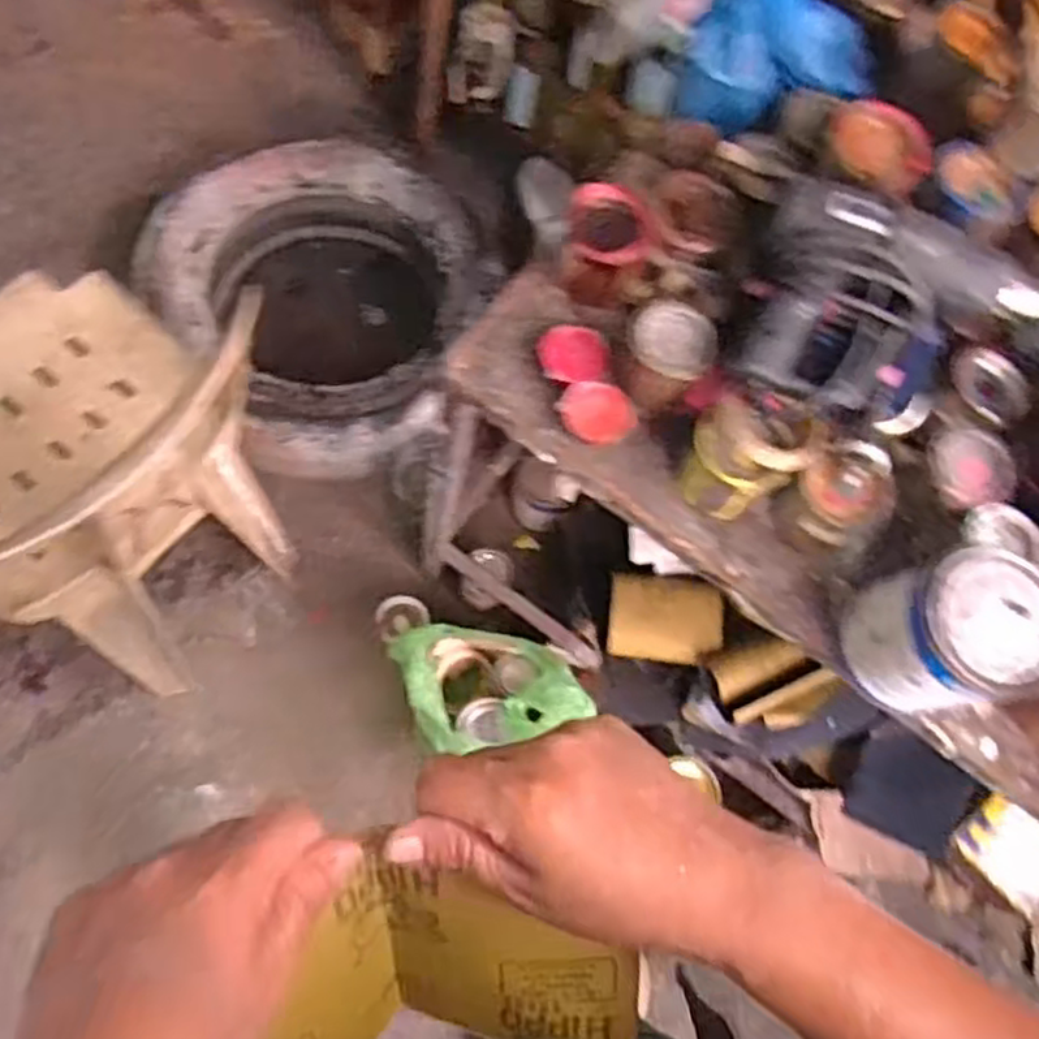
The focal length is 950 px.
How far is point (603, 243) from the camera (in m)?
0.77
